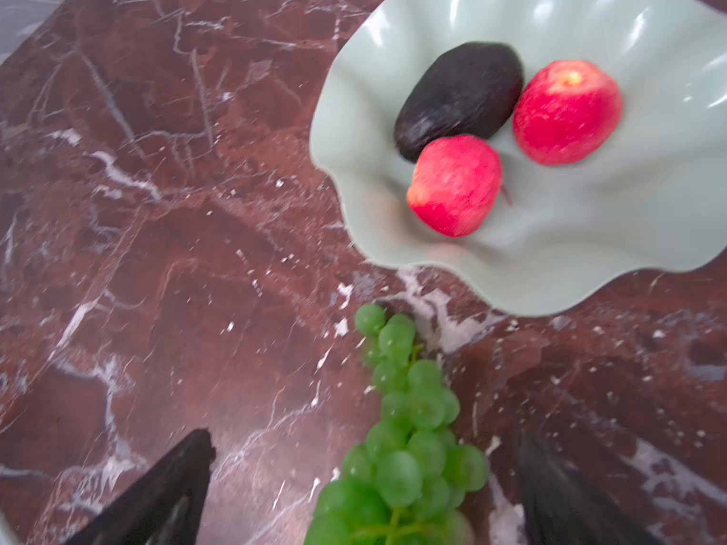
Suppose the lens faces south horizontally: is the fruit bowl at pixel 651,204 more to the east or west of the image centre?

West

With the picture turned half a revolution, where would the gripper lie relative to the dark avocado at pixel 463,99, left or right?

Right

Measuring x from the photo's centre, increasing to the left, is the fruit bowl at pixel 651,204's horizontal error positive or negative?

Negative

